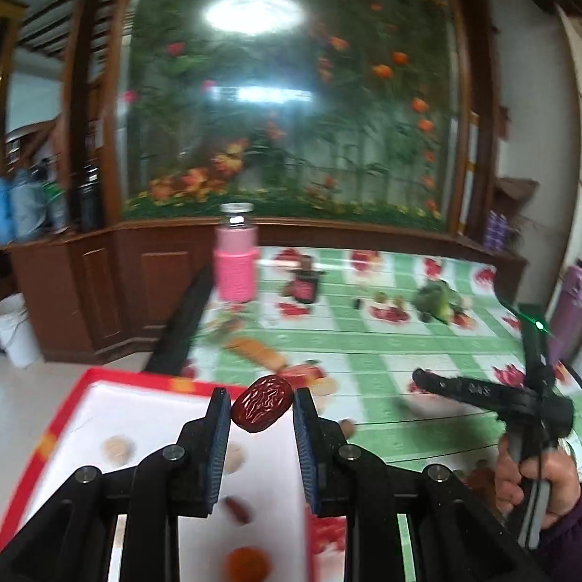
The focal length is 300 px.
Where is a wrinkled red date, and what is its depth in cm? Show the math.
Pixel: (263, 408)
Opposite edges: (238, 426), (287, 381)
Size in pixels = sqrt((287 - 238)^2 + (426 - 381)^2) = 67 px
Physical size ≈ 2.6 cm
Distance = focal length * physical size / size in pixels = 300 * 2.6 / 67 = 11.6 cm
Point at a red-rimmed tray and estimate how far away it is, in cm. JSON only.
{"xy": [149, 379], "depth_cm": 32.8}
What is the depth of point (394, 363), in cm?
42.6
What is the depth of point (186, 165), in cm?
120.5
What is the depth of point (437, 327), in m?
0.53
